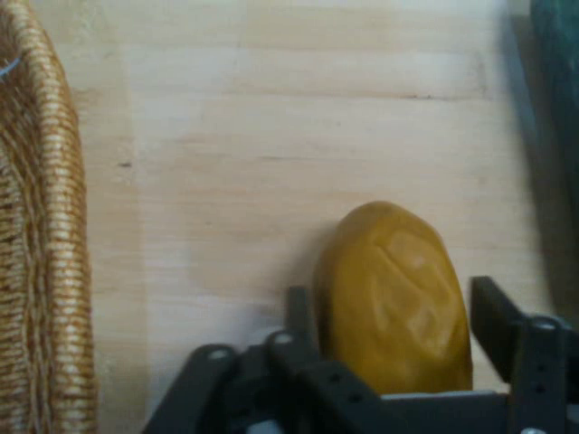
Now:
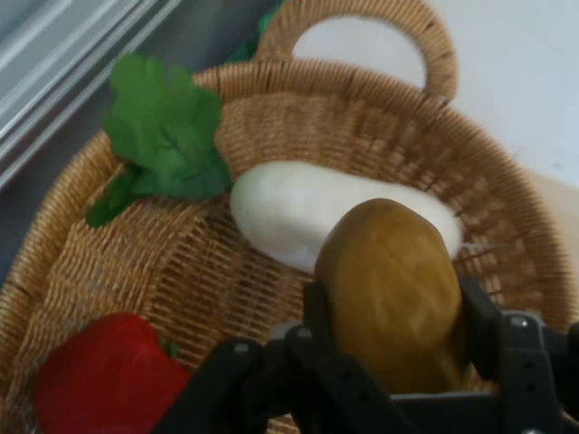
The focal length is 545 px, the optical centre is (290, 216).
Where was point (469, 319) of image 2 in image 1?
moved
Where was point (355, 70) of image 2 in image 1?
out of view
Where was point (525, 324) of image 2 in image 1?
on the gripper
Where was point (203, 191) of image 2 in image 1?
out of view
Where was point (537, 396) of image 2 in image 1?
on the gripper
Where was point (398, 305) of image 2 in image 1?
moved
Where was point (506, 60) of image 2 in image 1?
out of view
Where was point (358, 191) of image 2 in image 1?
out of view
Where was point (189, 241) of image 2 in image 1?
out of view
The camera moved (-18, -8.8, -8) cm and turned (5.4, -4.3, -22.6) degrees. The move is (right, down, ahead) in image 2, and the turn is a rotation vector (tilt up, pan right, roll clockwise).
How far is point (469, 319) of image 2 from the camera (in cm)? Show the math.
In image 1: it moved, so can't triangulate
Depth by eye ≈ 15.9 cm
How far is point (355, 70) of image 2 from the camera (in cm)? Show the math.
In image 1: out of view, so can't triangulate
Depth by eye ≈ 31.7 cm
